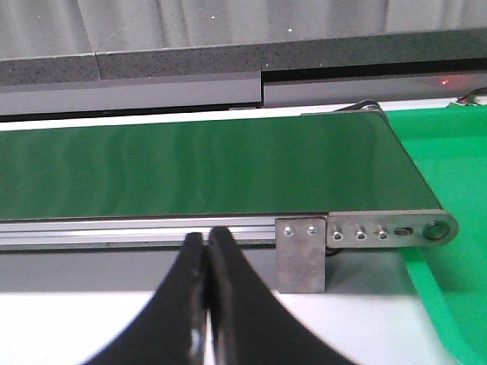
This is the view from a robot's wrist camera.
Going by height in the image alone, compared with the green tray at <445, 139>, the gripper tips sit lower.
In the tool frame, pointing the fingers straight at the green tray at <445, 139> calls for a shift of 258 mm to the right and 87 mm down.
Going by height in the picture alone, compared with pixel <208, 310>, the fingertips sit higher.
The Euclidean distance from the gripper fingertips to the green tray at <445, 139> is 434 mm.
